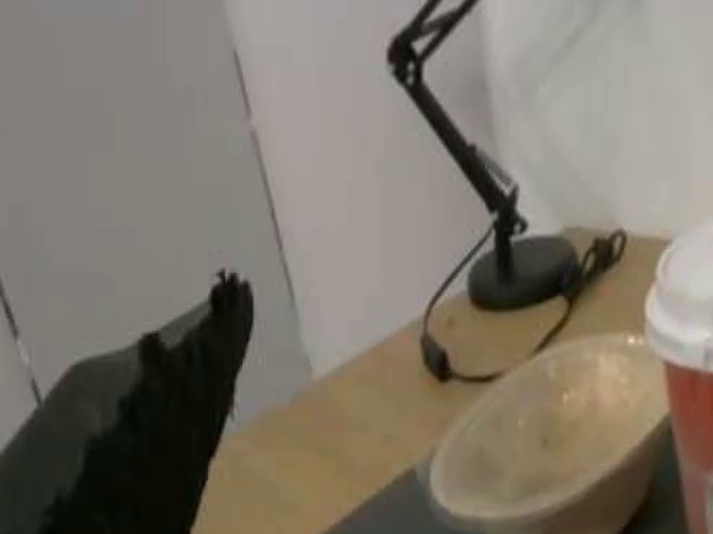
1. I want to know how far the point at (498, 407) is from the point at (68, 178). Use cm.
I get 80.2 centimetres.
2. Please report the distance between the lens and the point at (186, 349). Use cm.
Somewhere near 10.6 centimetres.
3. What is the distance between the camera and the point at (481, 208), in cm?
Looks like 125.5 centimetres.
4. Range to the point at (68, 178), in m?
I'd estimate 1.113 metres.
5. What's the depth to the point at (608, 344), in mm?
It's about 542 millimetres away.
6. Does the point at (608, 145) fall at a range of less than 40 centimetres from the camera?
no
